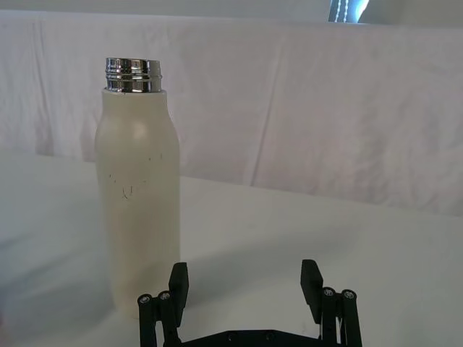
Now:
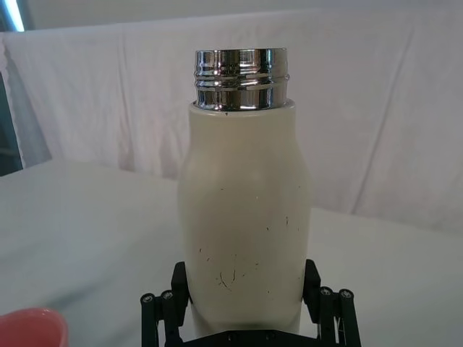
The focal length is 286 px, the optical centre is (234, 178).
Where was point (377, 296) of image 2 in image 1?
[252, 233]
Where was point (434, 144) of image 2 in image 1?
[304, 128]
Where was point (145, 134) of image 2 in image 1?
[65, 120]
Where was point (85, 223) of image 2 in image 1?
[2, 197]
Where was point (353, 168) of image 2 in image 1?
[249, 148]
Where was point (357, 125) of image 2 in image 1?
[250, 113]
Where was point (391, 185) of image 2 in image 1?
[277, 161]
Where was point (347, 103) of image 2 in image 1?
[241, 95]
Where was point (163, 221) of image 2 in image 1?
[83, 193]
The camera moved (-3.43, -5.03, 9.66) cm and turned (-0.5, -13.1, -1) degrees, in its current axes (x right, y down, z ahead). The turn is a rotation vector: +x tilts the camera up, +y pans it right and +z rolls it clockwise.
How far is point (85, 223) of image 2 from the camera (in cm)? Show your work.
In image 1: (2, 197)
Lens distortion: small
Without the rotation = (2, 197) rotated by (0.5, 13.1, 1) degrees = (95, 189)
Parallax in y = 189 − 223 = -34 px
Pixels from centre = 189 − 178 = 11 px
Depth = (focal length × move down − pixels from centre × move ahead) ÷ parallax = (286 × (-5.03) − 11 × 9.66) ÷ (-34) = (-1438.58 − 106.26) ÷ (-34) = -1544.84 ÷ (-34) = 45.4 cm
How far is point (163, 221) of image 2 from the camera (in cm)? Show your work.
In image 1: (83, 193)
Lens distortion: small
Without the rotation = (83, 193) rotated by (0.5, 13.1, 1) degrees = (159, 187)
Parallax in y = 187 − 221 = -34 px
Pixels from centre = 187 − 178 = 9 px
Depth = (focal length × move down − pixels from centre × move ahead) ÷ parallax = (286 × (-5.03) − 9 × 9.66) ÷ (-34) = (-1438.58 − 86.94) ÷ (-34) = -1525.52 ÷ (-34) = 44.9 cm
